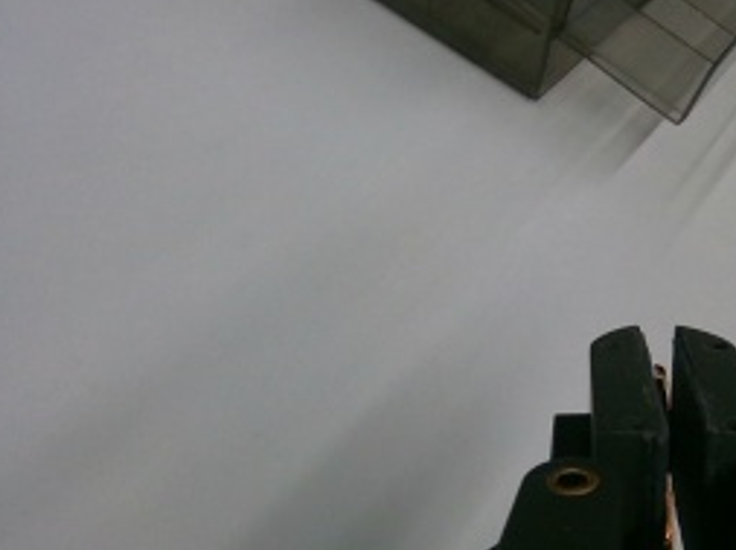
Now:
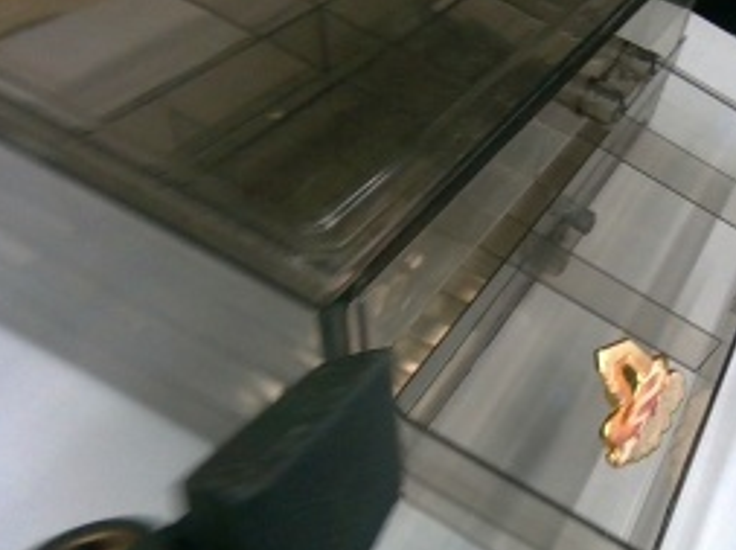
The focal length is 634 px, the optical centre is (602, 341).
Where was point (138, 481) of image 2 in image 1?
[410, 61]
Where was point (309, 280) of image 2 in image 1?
out of view
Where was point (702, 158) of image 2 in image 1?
out of view
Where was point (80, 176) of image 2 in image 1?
out of view
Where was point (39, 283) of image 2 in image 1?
out of view
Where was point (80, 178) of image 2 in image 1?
out of view
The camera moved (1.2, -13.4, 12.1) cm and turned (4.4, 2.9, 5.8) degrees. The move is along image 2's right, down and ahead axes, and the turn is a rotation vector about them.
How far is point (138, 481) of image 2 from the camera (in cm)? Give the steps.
In image 1: (410, 61)
Lens distortion: small
Corrected for the turn = (410, 61) rotated by (-4.4, -2.9, -5.8) degrees = (356, 135)
Disparity in y = 135 - 481 = -346 px
Pixels from centre = 135 - 341 = -206 px
Depth = (focal length × move down - pixels from centre × move ahead) / disparity = (634 × (-13.4) - (-206) × 12.1) / (-346) = (-8495.6 - (-2492.6)) / (-346) = -6003 / (-346) = 17.3 cm
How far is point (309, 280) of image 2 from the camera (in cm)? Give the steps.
In image 1: out of view, so can't triangulate
Estimated depth ≈ 9.7 cm
